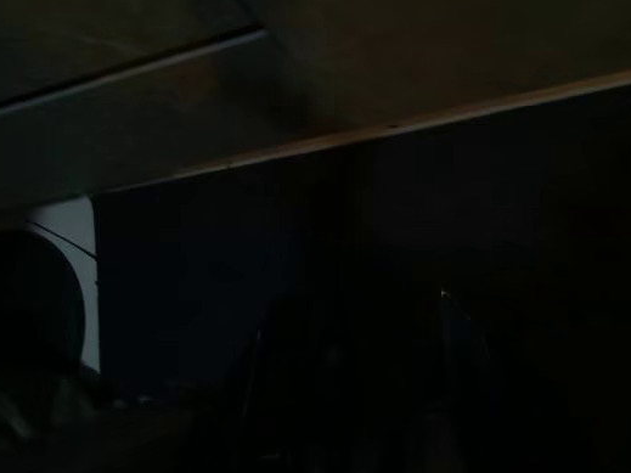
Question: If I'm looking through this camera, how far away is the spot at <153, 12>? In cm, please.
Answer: 32.9 cm.

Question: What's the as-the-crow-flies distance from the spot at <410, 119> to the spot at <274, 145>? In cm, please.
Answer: 17.1 cm.

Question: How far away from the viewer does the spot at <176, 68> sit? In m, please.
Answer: 0.399 m.

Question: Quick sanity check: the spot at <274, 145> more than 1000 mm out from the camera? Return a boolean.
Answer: False

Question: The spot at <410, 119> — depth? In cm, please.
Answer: 59.4 cm.

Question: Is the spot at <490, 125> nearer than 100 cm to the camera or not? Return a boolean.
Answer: True

